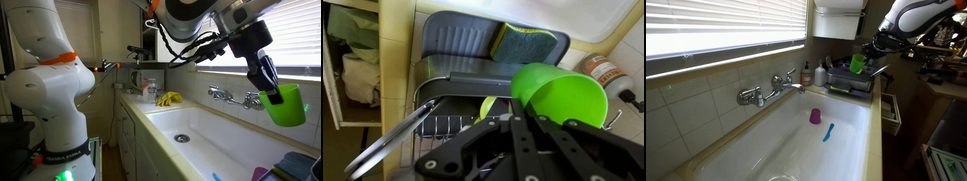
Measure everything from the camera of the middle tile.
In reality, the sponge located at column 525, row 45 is 2.7 inches wide.
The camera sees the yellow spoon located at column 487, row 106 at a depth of 12.0 inches.
